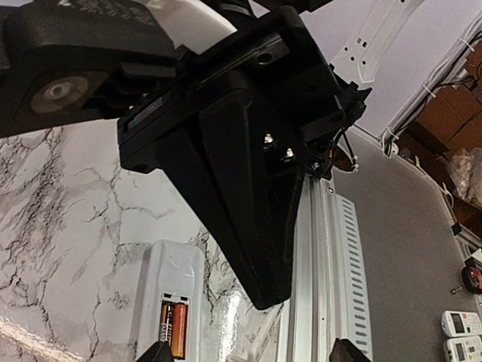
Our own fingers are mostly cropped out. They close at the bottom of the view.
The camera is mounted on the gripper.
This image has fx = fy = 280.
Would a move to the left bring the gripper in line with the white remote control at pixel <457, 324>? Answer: nope
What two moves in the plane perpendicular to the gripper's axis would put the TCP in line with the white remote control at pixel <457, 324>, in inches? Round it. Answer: right 13 inches, then down 9 inches
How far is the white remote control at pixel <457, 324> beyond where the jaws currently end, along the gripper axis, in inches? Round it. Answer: 7 inches
